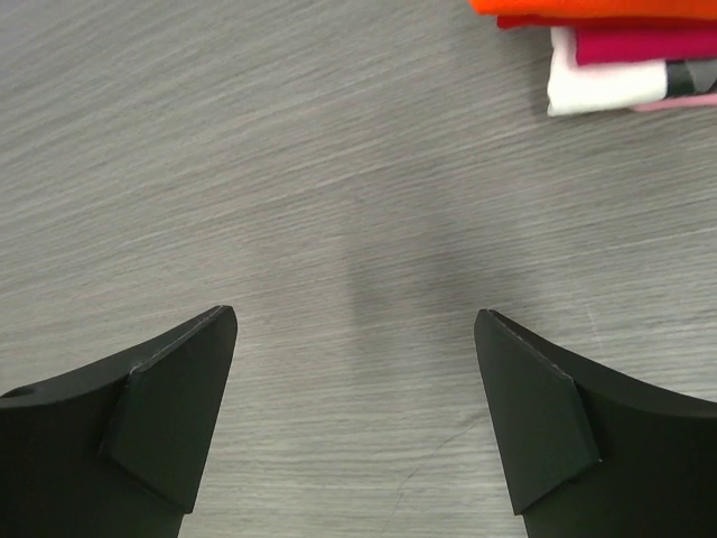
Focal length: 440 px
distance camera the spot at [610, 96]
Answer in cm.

17.6

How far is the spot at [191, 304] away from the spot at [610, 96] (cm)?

25.2

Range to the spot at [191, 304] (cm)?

28.1

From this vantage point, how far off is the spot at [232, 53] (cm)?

27.7

